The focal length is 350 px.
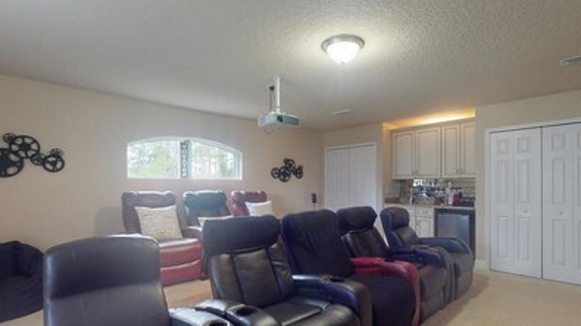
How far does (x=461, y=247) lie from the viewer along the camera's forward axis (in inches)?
160

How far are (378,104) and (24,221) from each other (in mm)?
4849

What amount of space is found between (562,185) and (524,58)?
2.14 meters

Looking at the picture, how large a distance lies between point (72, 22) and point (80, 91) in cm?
208

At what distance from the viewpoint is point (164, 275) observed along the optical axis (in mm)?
4227

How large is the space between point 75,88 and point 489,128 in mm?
5704

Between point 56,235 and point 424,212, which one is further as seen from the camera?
point 424,212

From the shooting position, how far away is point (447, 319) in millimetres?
3218

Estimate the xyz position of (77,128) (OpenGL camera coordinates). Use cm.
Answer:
(-270, 41, -446)

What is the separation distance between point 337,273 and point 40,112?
389 cm

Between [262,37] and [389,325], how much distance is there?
8.21ft

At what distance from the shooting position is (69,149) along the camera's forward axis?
4392 mm

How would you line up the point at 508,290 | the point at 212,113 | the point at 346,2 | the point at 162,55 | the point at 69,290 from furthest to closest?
the point at 212,113 > the point at 508,290 > the point at 162,55 > the point at 346,2 > the point at 69,290

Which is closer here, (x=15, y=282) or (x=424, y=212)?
(x=15, y=282)

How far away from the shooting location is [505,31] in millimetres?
2803

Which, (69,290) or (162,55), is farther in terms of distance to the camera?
(162,55)

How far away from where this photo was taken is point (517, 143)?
16.0 ft

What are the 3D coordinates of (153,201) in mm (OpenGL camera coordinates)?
(-1882, -560, -4768)

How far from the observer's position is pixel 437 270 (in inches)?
133

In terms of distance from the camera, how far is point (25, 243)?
13.0 ft

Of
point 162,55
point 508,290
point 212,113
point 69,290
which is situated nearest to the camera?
point 69,290

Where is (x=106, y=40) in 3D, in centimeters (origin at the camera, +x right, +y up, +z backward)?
(-155, 102, -302)

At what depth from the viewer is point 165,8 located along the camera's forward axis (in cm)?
251
